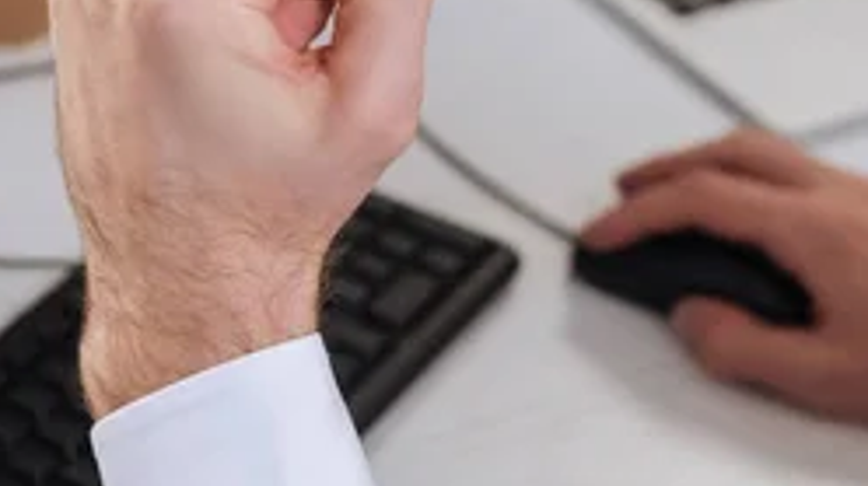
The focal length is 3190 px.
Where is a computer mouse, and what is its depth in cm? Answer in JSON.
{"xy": [698, 277], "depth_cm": 124.1}
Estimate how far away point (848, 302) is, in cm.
121.3
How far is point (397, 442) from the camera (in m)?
1.197
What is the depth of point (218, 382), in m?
1.060
